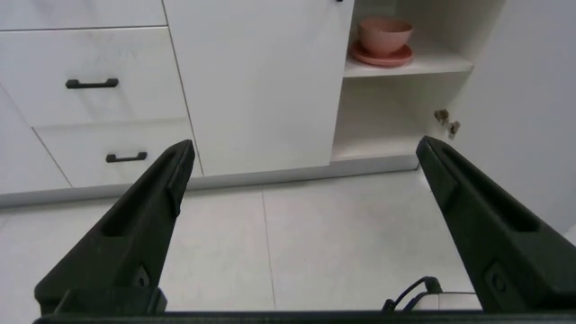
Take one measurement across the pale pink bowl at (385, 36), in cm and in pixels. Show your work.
Physical size ≈ 13.1 cm
Opposite edges: (358, 36), (409, 36)
Size in the image = 409 - 358 = 51 px
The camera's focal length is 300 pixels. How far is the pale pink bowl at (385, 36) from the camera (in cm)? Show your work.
Depth = focal length * physical size / size in the image = 300 * 13.1 / 51 = 77.1 cm
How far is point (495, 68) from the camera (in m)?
0.737
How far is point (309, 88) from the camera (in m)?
0.736
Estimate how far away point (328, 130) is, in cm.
83.1
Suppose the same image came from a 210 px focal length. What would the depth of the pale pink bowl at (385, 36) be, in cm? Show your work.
Depth = focal length * physical size / size in the image = 210 * 13.1 / 51 = 53.9 cm
